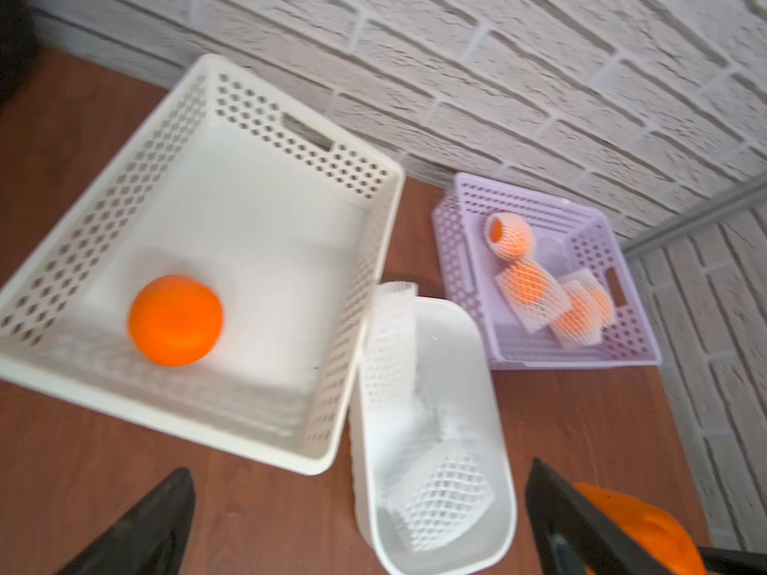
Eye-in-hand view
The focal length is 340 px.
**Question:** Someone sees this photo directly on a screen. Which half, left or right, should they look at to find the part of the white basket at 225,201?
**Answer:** Left

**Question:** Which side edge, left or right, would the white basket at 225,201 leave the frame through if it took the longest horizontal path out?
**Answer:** Right

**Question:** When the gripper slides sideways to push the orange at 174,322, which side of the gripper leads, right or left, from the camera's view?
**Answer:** Left

